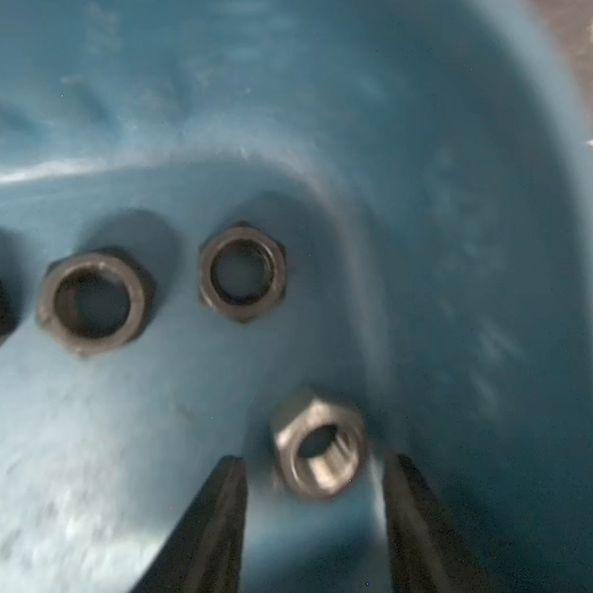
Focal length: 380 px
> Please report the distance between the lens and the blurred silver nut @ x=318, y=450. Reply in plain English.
That's 0.107 m.
